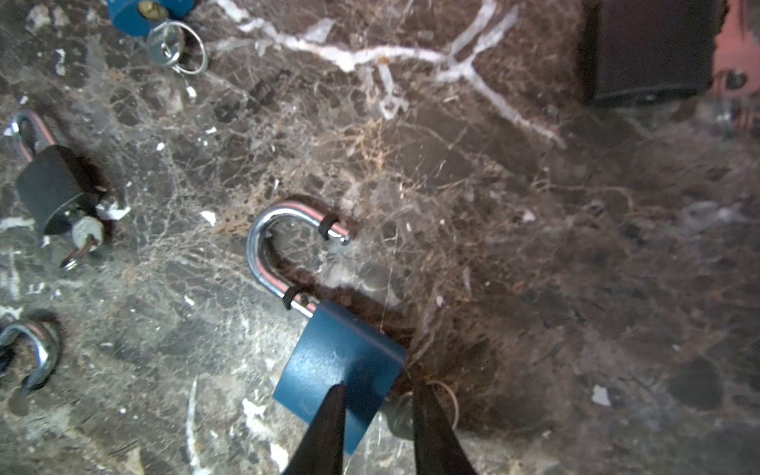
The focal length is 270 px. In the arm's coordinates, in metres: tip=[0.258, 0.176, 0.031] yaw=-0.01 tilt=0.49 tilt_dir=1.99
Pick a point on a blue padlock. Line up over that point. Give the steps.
Blue padlock: at (341, 352)
Where the gripper would land: (375, 393)
Error right in the picture ≈ -0.013 m
Error up in the picture ≈ 0.013 m
Picture right, in the arm's axes = (cos(yaw), sin(yaw)) = (cos(-0.01), sin(-0.01)) = (1.000, -0.010)
Picture up, in the arm's axes = (-sin(yaw), cos(yaw)) = (0.010, 1.000)
Move = error right · picture right + error up · picture up = -0.013 · (1.000, -0.010) + 0.013 · (0.010, 1.000) = (-0.013, 0.013) m
Target = tip + move = (0.258, 0.176) + (-0.013, 0.013) = (0.245, 0.189) m
Length of the move = √((-0.013)² + 0.013²) = 0.018 m
Lined up already (within 0.02 m)? 0.018 < 0.02, so yes
